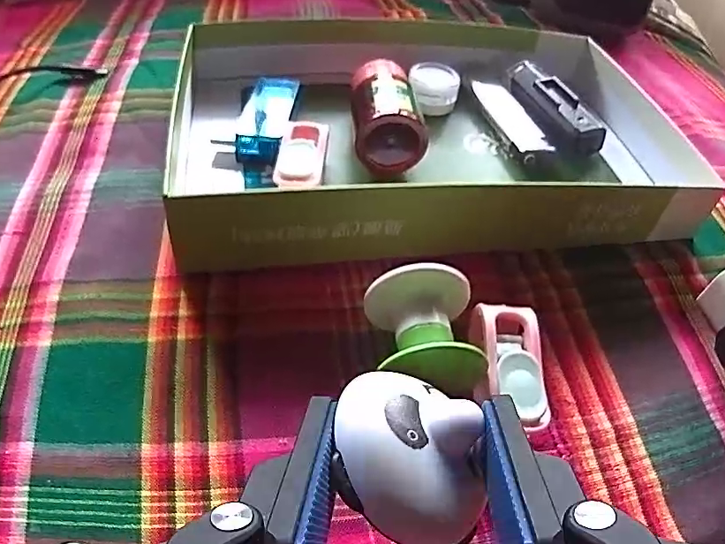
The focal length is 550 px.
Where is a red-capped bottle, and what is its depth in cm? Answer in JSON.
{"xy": [387, 114], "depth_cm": 21.7}
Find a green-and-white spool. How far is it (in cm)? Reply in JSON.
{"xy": [419, 317], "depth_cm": 16.3}
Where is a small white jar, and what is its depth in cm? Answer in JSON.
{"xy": [434, 86], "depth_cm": 26.9}
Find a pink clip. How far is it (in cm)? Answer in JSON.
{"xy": [517, 365], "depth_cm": 15.8}
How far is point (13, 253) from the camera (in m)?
0.179
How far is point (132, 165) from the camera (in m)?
0.222
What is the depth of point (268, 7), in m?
0.352
